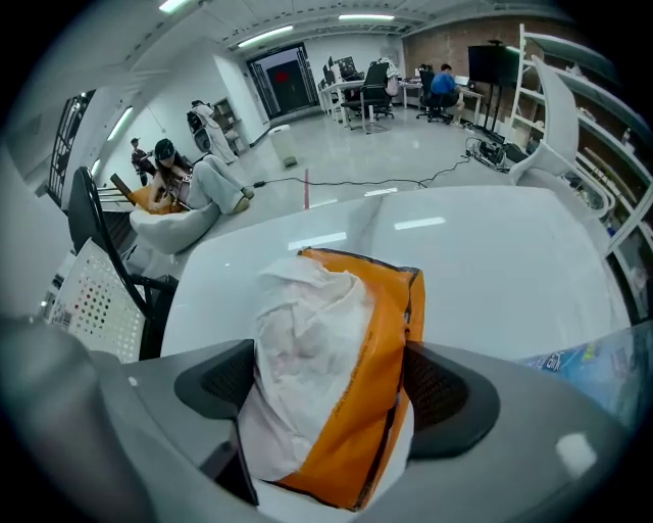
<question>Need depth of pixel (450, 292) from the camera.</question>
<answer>approx. 132 mm</answer>
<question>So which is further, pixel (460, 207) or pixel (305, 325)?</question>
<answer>pixel (460, 207)</answer>
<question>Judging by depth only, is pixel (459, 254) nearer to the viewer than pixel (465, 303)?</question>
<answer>no</answer>
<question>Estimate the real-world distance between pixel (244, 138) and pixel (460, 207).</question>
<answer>approx. 4051 mm</answer>
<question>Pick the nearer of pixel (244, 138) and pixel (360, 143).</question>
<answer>pixel (360, 143)</answer>
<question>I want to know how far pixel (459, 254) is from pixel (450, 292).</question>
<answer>approx. 54 mm</answer>
